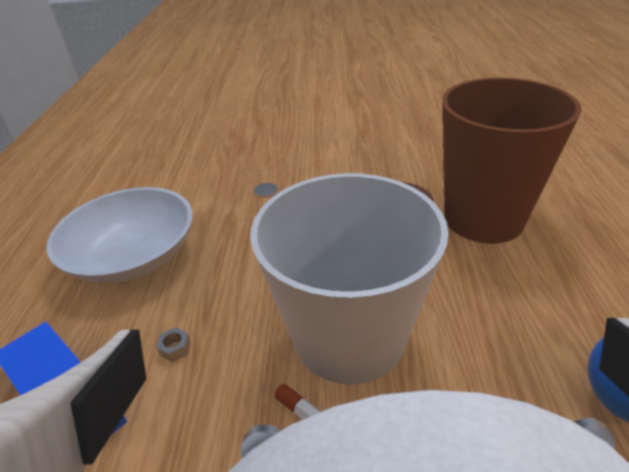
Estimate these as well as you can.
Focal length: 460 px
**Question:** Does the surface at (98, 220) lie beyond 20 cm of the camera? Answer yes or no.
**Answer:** yes

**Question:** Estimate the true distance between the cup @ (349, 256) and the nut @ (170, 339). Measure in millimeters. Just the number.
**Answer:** 115

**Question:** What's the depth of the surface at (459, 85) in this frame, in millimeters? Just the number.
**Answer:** 311

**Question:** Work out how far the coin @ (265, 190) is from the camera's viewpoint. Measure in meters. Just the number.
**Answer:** 0.389

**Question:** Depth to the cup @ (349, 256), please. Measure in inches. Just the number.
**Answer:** 10.8

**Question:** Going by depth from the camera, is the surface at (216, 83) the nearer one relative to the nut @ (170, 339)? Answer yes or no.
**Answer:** no

